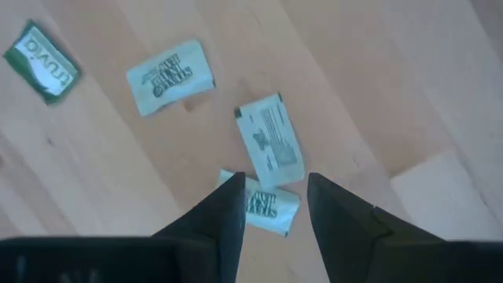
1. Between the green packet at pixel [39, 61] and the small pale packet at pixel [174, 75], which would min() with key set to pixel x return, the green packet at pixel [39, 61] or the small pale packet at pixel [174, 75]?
the green packet
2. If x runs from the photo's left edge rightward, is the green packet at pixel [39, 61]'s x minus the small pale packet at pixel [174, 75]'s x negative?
yes
